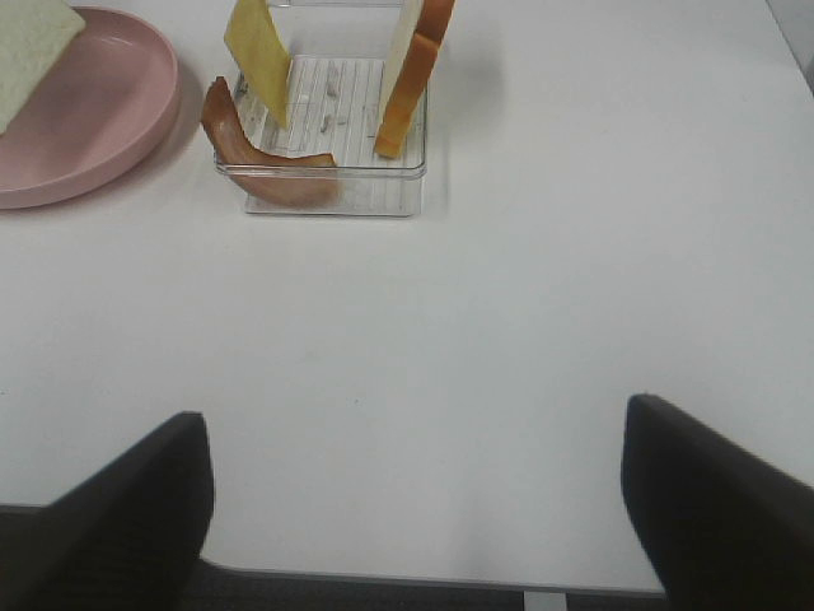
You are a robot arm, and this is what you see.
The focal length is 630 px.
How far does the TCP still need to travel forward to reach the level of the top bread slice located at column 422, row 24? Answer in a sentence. Moving straight along its axis, the tool tip reaches the level of the top bread slice located at column 422, row 24 after 30.3 centimetres.
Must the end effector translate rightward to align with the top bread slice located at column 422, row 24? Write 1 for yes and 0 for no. 1
